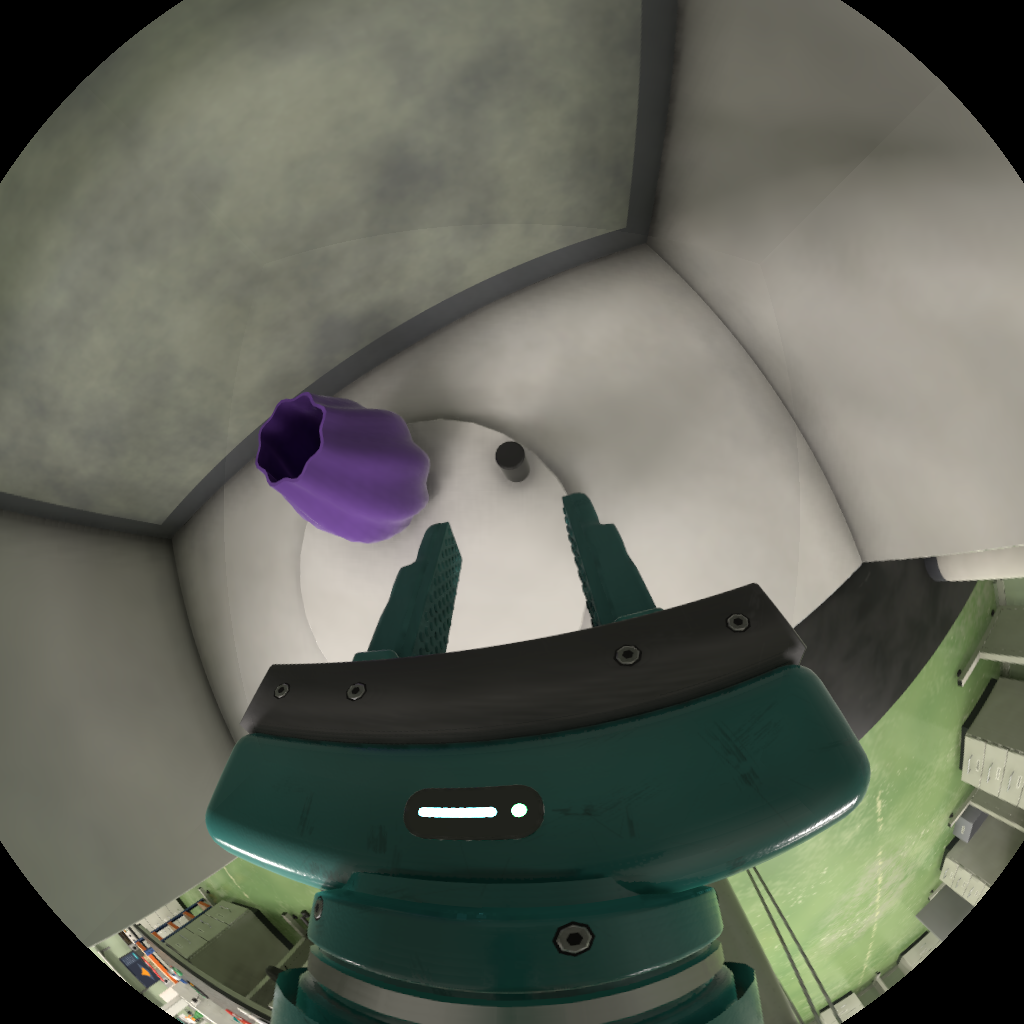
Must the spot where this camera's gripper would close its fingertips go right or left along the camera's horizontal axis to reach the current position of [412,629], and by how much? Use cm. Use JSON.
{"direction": "left", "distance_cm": 2.6}

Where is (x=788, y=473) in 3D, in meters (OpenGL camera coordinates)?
(0.200, 0.028, -0.212)

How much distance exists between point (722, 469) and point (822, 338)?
4.57 inches

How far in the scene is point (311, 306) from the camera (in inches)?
7.14

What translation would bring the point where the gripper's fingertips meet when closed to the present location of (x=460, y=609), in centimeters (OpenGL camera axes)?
(-3.0, -5.1, -5.9)

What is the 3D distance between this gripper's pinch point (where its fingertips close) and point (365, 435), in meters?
0.077

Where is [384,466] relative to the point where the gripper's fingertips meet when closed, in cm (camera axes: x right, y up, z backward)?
(-5.7, 2.8, -0.7)

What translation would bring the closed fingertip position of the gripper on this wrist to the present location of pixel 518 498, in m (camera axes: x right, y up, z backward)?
(0.005, 0.015, -0.064)

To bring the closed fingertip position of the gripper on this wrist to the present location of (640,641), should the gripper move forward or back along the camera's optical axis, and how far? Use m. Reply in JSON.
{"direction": "back", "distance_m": 0.095}

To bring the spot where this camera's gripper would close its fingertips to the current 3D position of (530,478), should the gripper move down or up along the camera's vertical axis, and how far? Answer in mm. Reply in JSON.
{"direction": "up", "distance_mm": 27}

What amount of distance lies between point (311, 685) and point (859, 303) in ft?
0.914

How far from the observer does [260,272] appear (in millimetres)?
138

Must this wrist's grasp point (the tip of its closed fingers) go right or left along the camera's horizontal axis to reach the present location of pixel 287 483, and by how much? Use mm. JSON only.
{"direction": "left", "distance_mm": 91}

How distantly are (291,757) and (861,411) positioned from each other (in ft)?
0.970

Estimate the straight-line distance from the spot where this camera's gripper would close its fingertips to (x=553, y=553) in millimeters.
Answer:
64

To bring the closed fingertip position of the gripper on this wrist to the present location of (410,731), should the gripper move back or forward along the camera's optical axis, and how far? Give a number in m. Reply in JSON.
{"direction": "back", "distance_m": 0.102}

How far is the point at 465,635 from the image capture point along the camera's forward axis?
0.209 m

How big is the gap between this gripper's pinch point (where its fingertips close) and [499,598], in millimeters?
72

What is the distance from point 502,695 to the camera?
2.14 inches

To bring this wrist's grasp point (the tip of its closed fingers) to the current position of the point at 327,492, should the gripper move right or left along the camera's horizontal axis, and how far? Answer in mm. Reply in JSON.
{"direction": "left", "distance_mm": 77}
